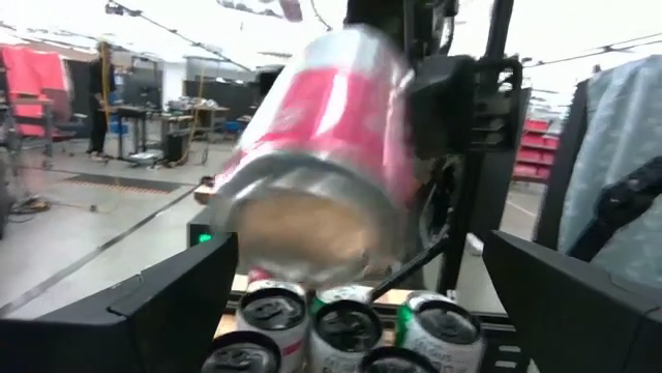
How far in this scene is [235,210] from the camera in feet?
0.344

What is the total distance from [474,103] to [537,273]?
0.440 ft

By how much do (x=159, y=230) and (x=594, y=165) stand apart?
3545 millimetres

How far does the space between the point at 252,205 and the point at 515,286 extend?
0.258ft

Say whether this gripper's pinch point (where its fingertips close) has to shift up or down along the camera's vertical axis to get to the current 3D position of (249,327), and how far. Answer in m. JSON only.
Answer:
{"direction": "down", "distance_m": 0.079}

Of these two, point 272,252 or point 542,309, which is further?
point 272,252

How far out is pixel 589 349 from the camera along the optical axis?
0.226 feet

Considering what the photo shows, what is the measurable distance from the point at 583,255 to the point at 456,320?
0.649 metres

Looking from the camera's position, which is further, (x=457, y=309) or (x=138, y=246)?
(x=138, y=246)

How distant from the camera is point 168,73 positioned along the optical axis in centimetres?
528.3

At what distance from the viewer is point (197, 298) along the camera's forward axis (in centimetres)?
8.1

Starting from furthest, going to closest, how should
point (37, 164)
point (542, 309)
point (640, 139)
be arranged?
point (37, 164) → point (640, 139) → point (542, 309)

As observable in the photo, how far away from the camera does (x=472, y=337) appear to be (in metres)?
0.248

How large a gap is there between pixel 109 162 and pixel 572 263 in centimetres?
639.9

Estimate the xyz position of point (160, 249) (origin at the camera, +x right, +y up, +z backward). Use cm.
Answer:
(-151.1, -52.2, -292.2)

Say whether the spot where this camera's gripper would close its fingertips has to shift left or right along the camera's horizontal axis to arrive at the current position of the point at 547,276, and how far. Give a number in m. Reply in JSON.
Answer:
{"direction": "right", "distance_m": 0.041}

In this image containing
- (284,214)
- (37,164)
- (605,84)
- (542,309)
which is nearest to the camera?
(542,309)

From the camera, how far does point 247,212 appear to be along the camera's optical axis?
0.105 metres

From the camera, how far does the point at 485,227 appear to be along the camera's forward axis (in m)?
3.183

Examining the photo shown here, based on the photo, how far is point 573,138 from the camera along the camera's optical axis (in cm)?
229.8

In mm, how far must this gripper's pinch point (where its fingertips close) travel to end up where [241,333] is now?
159

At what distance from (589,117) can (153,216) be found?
392.5cm

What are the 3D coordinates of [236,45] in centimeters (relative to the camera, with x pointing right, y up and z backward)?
(-148.6, 221.4, -512.1)

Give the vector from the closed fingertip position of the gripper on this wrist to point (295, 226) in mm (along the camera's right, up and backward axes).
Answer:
(-22, 7, 3)

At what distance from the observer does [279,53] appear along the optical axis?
516.6 centimetres

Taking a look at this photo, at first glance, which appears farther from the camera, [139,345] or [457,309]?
[457,309]

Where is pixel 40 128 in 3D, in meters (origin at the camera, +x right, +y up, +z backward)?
(-4.222, 0.873, -4.787)
